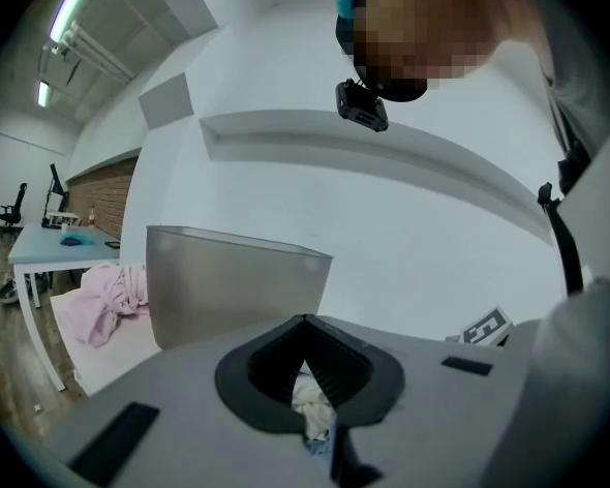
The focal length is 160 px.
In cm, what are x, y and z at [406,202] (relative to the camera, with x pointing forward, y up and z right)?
(56.0, 16.8, 41.4)

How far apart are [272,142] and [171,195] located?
49.1 cm

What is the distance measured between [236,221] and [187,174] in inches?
12.17

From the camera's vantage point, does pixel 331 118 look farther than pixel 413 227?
No

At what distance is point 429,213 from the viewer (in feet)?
1.799

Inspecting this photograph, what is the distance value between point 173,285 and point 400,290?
70.9 centimetres

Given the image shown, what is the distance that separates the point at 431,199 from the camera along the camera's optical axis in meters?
0.546

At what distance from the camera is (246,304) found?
0.816ft

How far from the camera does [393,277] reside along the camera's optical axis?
0.568 m

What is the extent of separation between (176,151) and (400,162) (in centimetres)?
94.1

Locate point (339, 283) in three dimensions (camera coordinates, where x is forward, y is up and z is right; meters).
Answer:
(0.593, -0.156, 0.135)

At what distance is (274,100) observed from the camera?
454mm

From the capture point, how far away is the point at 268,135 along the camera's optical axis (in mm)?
619

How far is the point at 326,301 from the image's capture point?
598 mm

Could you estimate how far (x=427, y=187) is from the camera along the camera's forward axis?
54.7cm

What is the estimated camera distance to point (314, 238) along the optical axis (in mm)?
602

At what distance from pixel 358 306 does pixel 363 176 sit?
1.718 feet

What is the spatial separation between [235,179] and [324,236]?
0.473m

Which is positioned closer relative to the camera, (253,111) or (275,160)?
(253,111)

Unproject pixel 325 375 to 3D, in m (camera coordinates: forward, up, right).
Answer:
(0.075, -0.077, 0.012)
